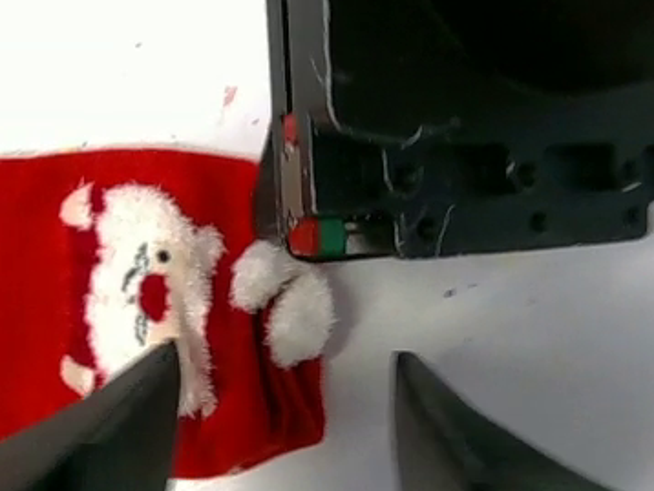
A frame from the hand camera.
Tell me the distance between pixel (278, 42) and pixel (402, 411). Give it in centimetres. 6.6 cm
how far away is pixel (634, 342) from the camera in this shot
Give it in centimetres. 18.9 cm
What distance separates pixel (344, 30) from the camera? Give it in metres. 0.084 m
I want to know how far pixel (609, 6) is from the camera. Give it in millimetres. 74 mm
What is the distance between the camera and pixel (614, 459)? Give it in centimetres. 18.5 cm
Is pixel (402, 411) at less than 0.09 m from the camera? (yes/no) no
